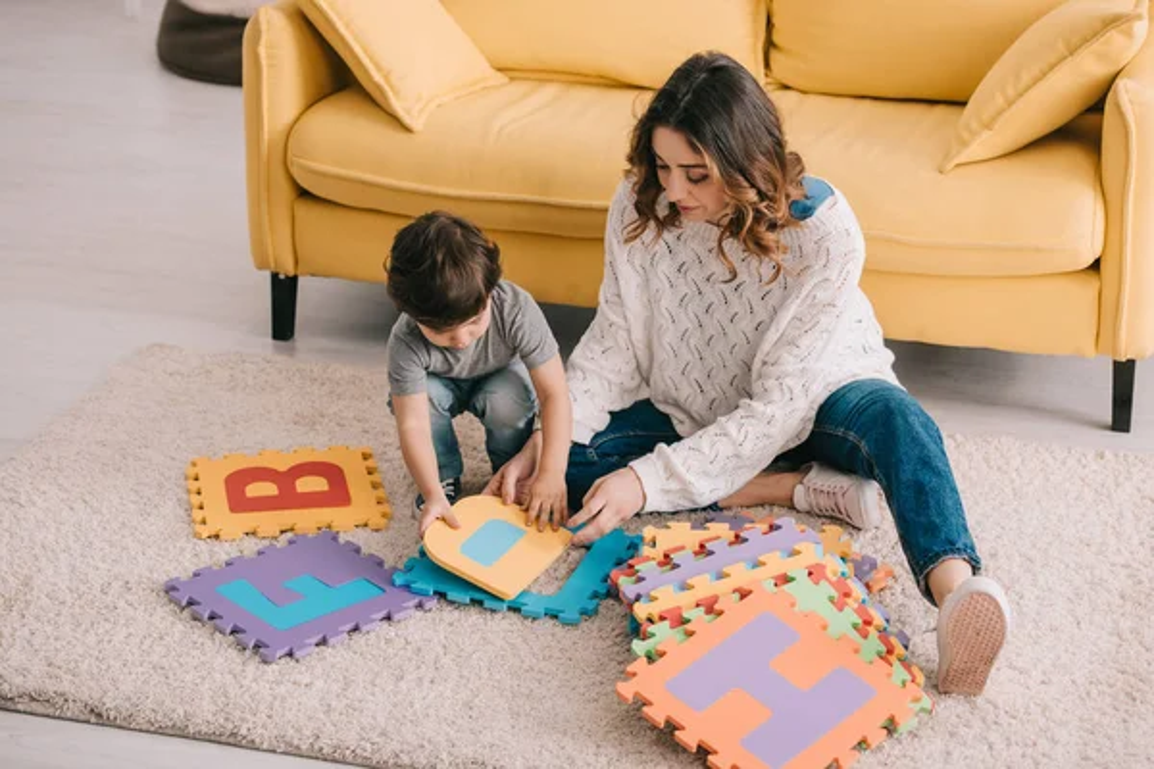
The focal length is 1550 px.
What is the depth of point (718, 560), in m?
2.262
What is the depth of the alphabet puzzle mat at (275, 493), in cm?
250.4
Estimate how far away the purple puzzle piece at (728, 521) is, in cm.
243.2
